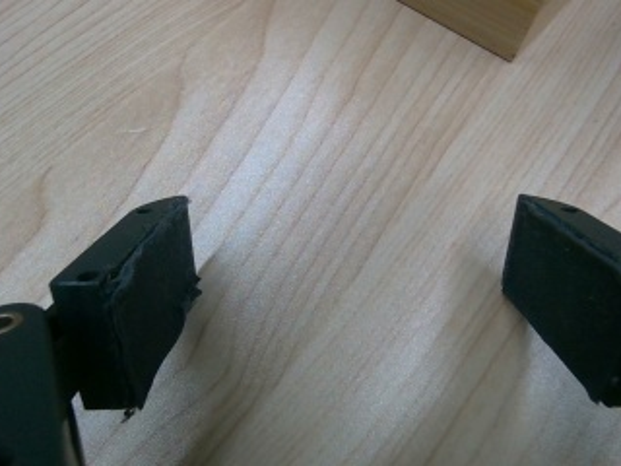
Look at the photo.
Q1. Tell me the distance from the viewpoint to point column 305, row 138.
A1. 120 millimeters

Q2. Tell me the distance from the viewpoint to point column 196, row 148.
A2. 119 millimeters

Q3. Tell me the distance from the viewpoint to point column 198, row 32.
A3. 138 millimeters

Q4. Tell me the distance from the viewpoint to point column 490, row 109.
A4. 123 millimeters

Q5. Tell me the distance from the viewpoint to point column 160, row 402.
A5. 91 millimeters

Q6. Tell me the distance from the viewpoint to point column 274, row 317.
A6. 99 millimeters

